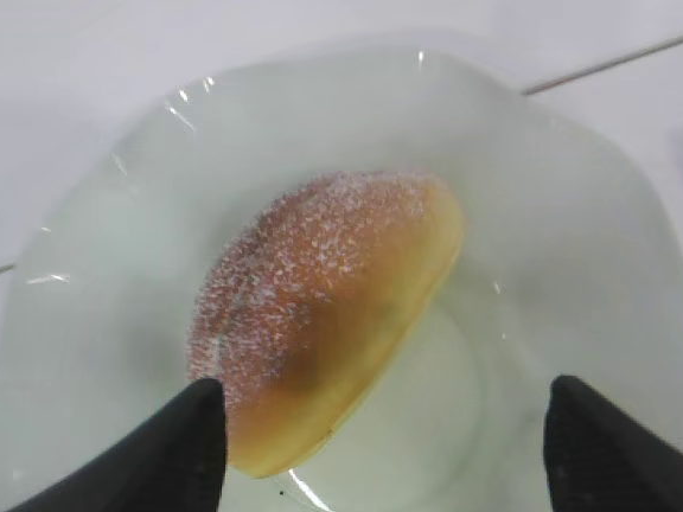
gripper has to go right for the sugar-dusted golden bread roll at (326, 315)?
No.
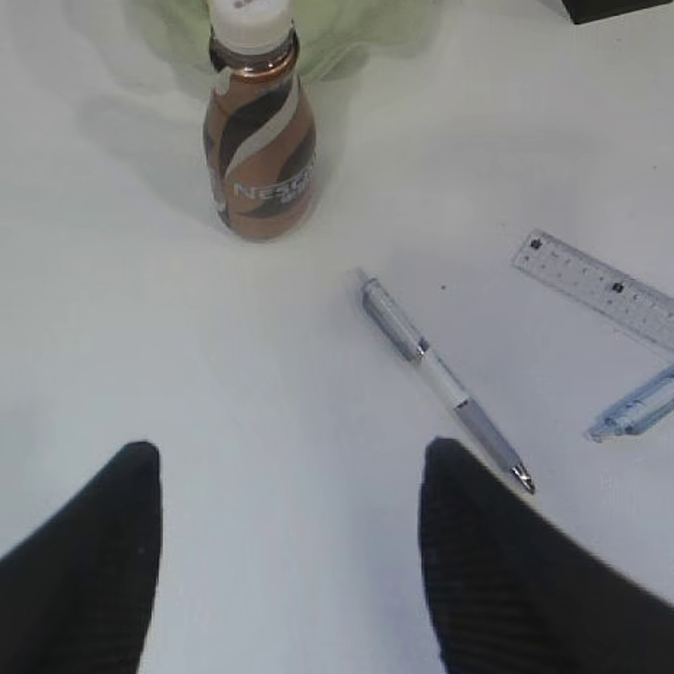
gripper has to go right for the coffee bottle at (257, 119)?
No.
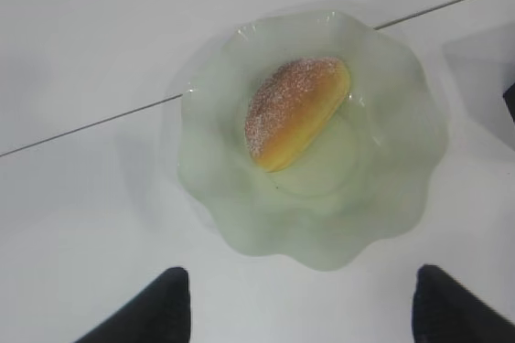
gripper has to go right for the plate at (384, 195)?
Yes.
